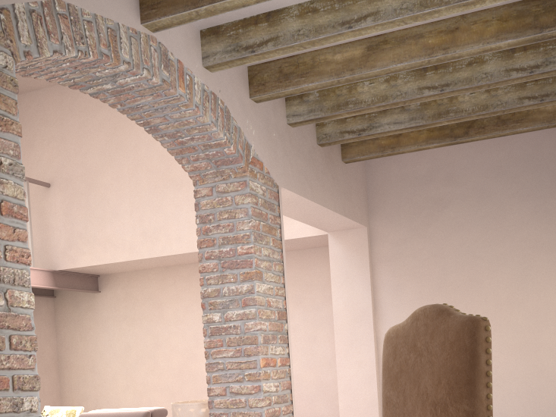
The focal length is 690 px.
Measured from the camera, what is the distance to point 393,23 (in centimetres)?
366

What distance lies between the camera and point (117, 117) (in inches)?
310

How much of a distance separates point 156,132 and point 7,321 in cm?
189

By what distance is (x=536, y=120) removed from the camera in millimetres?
5313

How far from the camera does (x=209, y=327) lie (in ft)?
14.2

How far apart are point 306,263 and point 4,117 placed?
195 inches

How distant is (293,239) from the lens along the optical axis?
6.82 metres

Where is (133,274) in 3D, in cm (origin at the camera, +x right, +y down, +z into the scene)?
(-171, 79, 834)

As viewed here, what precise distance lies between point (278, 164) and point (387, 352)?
8.70 ft

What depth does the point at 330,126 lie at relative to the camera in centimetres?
546

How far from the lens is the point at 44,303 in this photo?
8.67 meters

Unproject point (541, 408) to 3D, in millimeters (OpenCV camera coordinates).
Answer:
(2221, 1645, 5466)

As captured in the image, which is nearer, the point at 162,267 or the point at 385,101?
the point at 385,101

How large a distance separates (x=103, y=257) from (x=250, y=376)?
3987 millimetres

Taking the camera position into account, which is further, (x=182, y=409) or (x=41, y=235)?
(x=41, y=235)

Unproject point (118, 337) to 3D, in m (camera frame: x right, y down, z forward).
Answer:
(-1.92, 1.53, 8.31)

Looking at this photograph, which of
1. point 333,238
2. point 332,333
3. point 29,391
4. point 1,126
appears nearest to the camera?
point 29,391

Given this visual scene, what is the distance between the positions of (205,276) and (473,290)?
265cm

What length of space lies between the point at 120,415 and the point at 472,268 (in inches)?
137

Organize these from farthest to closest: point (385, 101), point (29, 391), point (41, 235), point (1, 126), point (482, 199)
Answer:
point (41, 235) → point (482, 199) → point (385, 101) → point (1, 126) → point (29, 391)

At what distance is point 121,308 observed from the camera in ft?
27.4

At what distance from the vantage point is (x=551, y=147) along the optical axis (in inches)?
230

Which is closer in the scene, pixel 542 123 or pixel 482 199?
pixel 542 123
